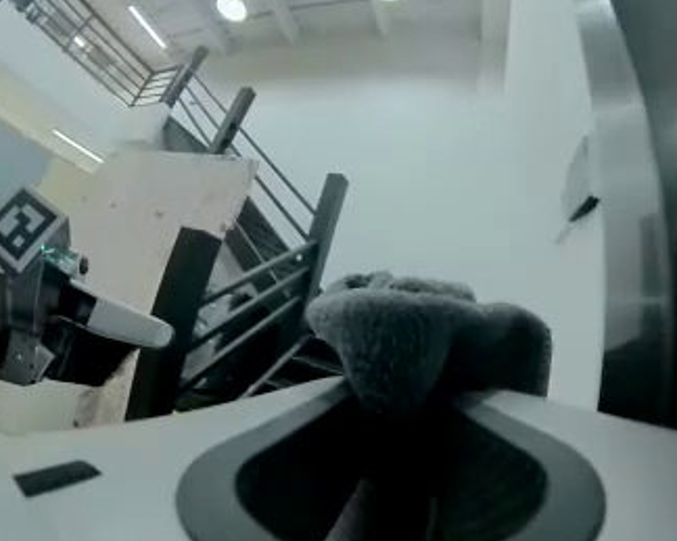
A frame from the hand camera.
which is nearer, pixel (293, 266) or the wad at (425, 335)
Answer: The wad at (425, 335)
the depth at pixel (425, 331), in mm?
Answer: Approx. 83 mm
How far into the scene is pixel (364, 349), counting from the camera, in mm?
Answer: Approx. 87 mm
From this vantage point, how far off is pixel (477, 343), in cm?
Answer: Approx. 9.3 cm
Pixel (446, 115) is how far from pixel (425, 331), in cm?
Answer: Approx. 407.5 cm
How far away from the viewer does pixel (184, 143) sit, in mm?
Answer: Approx. 3528 mm
